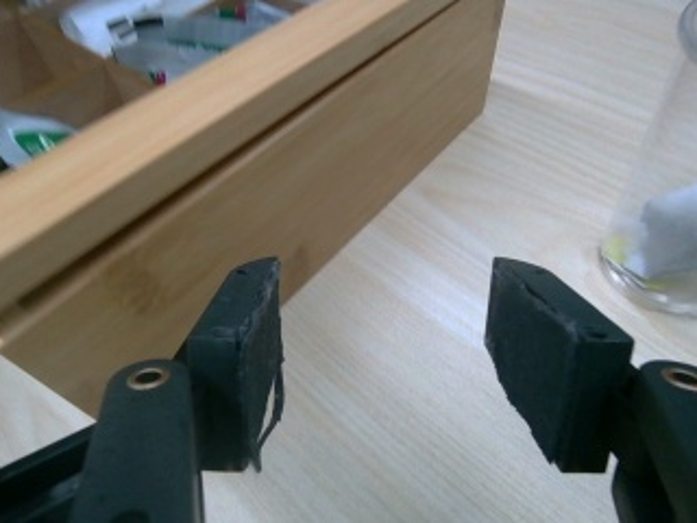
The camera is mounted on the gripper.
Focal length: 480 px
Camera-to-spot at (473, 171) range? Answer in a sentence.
The z-distance from the camera to the spot at (473, 171) is 232 mm.
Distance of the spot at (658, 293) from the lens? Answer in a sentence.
The camera sees the spot at (658, 293) at a depth of 170 mm.
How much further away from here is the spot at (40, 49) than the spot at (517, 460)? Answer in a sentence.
Seen from the camera, the spot at (40, 49) lies further off than the spot at (517, 460) by about 53 mm.
